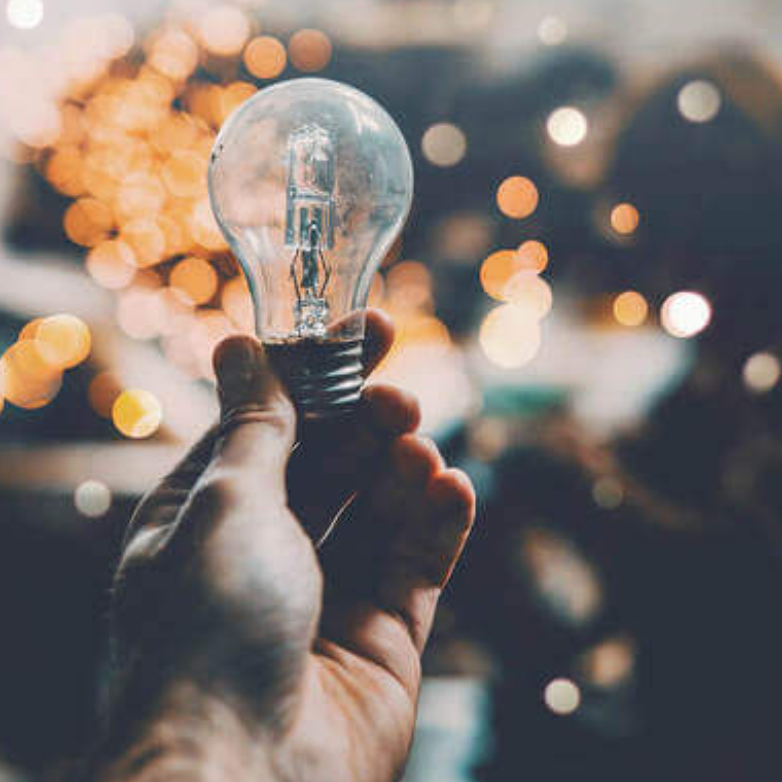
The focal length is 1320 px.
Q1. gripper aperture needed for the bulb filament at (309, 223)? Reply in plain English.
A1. To grasp the bulb filament at (309, 223), the gripper must open about 1.4 centimeters.

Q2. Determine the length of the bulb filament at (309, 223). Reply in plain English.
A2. The span of the bulb filament at (309, 223) along its longest direction is 6.4 centimeters.

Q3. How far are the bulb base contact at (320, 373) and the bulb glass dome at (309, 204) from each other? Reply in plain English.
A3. The bulb base contact at (320, 373) and the bulb glass dome at (309, 204) are 5.2 centimeters apart.

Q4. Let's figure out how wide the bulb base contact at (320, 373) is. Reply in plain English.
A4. For the bulb base contact at (320, 373), the width is 2.4 centimeters.

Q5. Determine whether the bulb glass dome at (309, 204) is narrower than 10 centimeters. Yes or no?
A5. Yes

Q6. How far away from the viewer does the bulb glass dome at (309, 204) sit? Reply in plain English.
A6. The estimated depth of the bulb glass dome at (309, 204) from the camera is 39.6 centimeters.

